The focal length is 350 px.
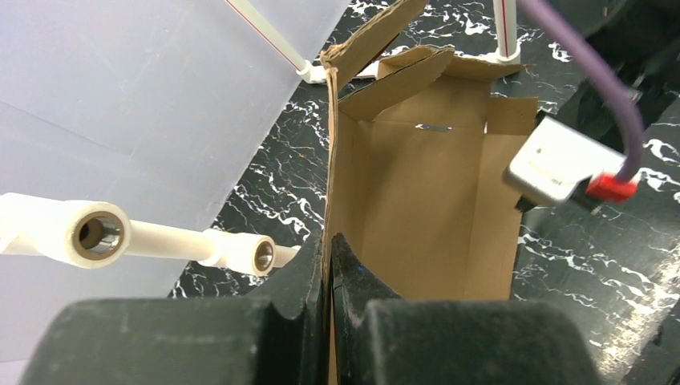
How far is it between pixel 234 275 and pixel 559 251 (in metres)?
0.571

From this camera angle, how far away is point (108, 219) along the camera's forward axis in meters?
0.199

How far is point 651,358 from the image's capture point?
15.73 inches

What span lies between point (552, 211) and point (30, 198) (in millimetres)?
557

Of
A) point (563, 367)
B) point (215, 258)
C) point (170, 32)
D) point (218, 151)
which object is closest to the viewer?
point (563, 367)

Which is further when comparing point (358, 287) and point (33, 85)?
point (33, 85)

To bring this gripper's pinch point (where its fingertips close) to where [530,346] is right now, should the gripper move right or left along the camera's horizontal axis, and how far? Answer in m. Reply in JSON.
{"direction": "right", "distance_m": 0.020}

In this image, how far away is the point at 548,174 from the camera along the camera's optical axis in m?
0.218

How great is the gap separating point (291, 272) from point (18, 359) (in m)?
0.795

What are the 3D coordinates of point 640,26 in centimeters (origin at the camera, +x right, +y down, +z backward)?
(18.5, -10.2, -20.7)

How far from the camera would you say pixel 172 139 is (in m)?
0.627

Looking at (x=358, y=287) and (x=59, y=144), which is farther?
(x=59, y=144)

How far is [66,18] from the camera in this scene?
45.1 centimetres

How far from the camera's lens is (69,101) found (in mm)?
491

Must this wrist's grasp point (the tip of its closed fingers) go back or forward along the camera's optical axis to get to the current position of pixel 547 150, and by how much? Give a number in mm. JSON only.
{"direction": "forward", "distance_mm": 72}

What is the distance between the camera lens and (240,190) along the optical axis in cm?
76.2

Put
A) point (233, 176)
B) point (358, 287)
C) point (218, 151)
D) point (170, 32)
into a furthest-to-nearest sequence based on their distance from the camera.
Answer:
point (233, 176), point (218, 151), point (170, 32), point (358, 287)

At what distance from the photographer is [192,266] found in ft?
2.521

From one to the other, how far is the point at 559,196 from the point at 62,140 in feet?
2.047

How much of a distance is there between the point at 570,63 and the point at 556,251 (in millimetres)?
286

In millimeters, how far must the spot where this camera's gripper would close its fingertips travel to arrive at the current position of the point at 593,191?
170

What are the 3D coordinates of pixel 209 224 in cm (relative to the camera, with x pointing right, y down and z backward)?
(-27.8, 6.5, -77.8)

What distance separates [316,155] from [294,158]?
0.052 metres

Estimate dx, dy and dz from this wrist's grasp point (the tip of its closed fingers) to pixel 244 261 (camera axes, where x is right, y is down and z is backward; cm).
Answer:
(-7.9, 4.2, -16.5)

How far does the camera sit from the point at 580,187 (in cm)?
21.2

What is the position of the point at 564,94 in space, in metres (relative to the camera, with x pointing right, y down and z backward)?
(0.344, -0.152, -0.512)

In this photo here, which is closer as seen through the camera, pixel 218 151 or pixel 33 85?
pixel 33 85
